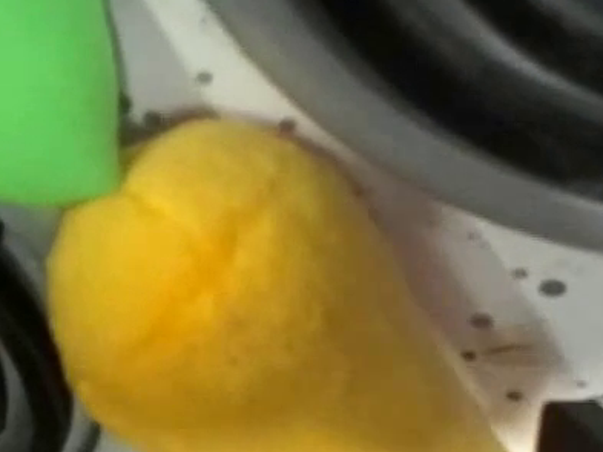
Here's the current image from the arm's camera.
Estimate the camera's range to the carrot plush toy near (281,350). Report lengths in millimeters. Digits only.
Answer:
140
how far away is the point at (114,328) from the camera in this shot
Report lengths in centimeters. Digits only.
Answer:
13.8
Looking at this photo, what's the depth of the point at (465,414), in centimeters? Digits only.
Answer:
17.0
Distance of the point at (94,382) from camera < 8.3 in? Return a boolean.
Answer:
True
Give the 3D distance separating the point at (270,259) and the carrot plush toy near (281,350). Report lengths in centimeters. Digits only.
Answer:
1.1
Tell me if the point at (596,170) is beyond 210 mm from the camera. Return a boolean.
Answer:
False
